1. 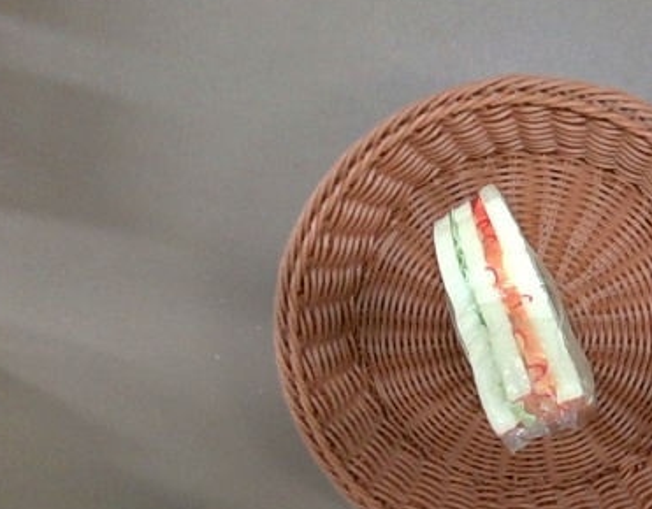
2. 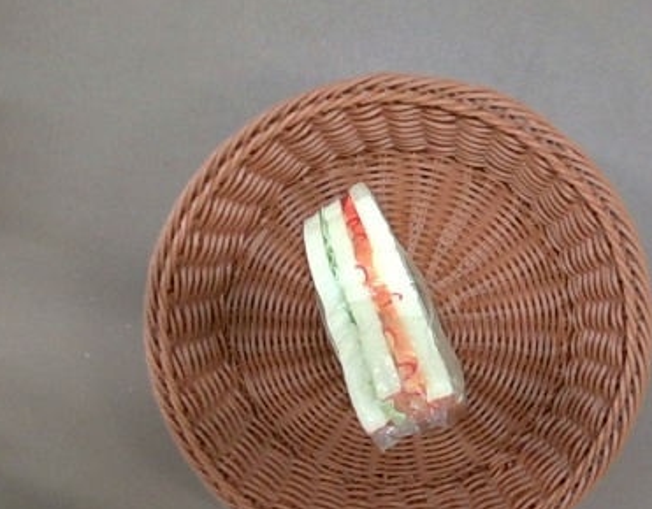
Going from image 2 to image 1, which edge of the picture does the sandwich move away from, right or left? Left.
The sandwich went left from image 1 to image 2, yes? Yes.
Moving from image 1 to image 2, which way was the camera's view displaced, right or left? Right.
